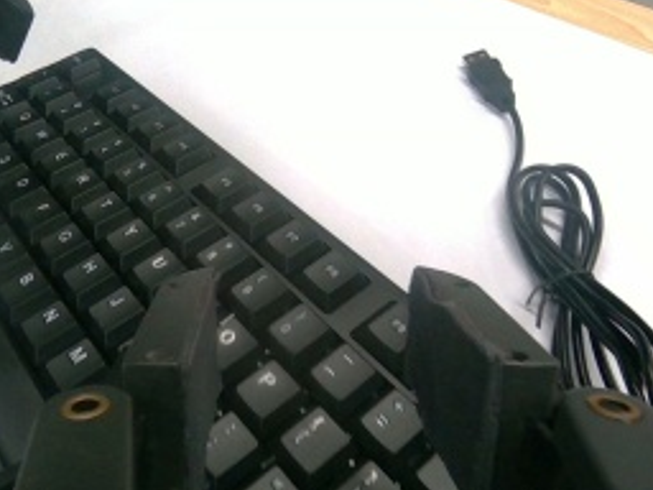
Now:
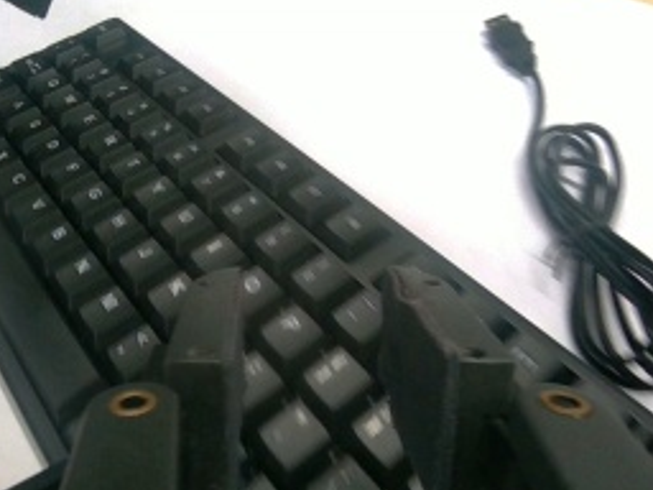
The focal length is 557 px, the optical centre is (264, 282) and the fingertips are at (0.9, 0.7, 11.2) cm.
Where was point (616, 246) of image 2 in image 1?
[597, 294]
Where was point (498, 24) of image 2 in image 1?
[476, 59]
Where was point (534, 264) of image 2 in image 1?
[516, 310]
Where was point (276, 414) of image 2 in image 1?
[250, 479]
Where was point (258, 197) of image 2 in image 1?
[235, 242]
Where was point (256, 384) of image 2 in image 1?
[229, 442]
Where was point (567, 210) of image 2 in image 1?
[547, 254]
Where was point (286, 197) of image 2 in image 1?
[264, 243]
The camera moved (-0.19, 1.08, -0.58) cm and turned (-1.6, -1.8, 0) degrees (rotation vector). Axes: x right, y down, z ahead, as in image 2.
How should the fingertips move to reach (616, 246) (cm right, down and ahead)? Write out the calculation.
In image 1: (597, 294)
Lens distortion: small
With the camera's turn undone = (597, 294) rotated by (1.6, 1.8, 0) degrees = (621, 279)
Parallax in y = 279 - 246 = 33 px
Pixels from centre = 279 - 282 = -3 px
Depth = (focal length * move down - pixels from centre * move ahead) / parallax = (557 * 1.08 - (-3) * (-0.58)) / 33 = (601.56 - 1.74) / 33 = 599.82 / 33 = 18.2 cm
Right of the camera = (x - centre x) * depth / focal length = (616 - 264) * 18.2 / 557 = 11.5 cm
Down from the camera = (y - centre y) * depth / focal length = (246 - 282) * 18.2 / 557 = -1.2 cm
Offset = (right, down, depth) - fingertips = (11.5, -1.2, 18.2) - (0.9, 0.7, 11.2) = (10.6, -1.9, 7.0) cm
Would closing now pinch that exact spot? no
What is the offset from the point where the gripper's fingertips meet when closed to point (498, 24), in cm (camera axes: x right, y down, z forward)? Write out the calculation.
In image 1: (476, 59)
Lens distortion: small, but there's too little parallax to triangulate reliably
Depth by eye ~ 27.9 cm
Right of the camera ~ 11.9 cm
Down from the camera ~ -13.1 cm
Offset = (right, down, depth) - fingertips = (11.9, -13.1, 27.9) - (0.9, 0.7, 11.2) = (11.0, -13.8, 16.7) cm
Would closing now pinch that exact spot? no
